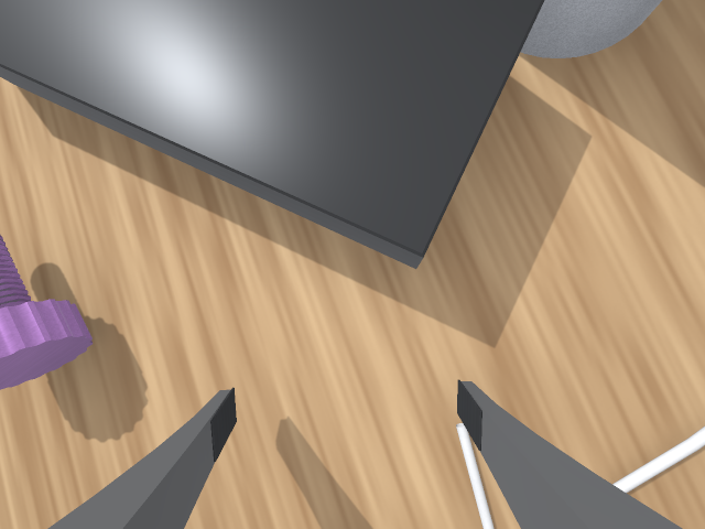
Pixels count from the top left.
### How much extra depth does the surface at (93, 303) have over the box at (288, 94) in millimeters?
Relative to the box at (288, 94), the surface at (93, 303) is further back by 44 mm.

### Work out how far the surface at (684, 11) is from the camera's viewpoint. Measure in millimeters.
Looking through the camera, the surface at (684, 11) is about 125 mm away.

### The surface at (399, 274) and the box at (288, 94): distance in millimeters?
Measured in 3D, the distance from the surface at (399, 274) to the box at (288, 94) is 71 mm.

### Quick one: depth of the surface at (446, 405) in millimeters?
The distance between the lens and the surface at (446, 405) is 122 mm.

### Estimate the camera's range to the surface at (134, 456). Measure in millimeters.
The picture puts the surface at (134, 456) at a depth of 135 mm.

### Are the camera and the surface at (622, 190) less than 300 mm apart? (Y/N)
Y.

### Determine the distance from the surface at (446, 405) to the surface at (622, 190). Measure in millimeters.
Measured point to point, the surface at (446, 405) and the surface at (622, 190) are 98 mm apart.

